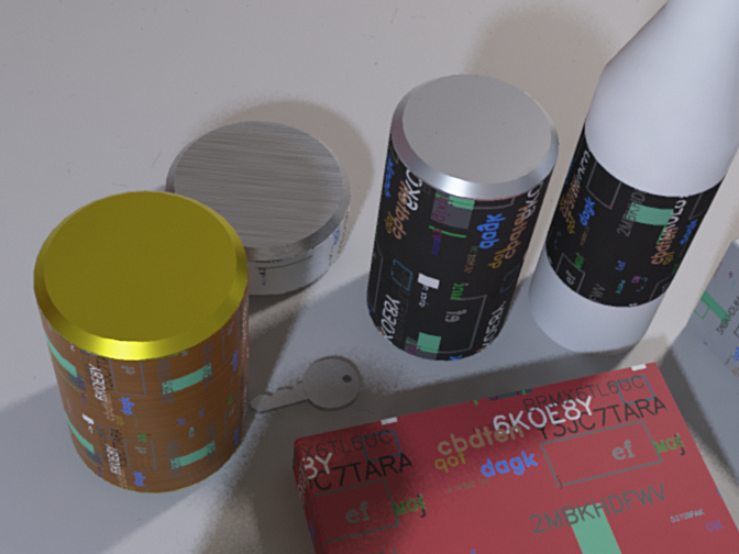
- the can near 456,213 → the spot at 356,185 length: 154 mm
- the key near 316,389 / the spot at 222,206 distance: 93 mm
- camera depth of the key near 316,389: 503 mm
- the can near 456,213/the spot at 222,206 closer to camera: The can near 456,213
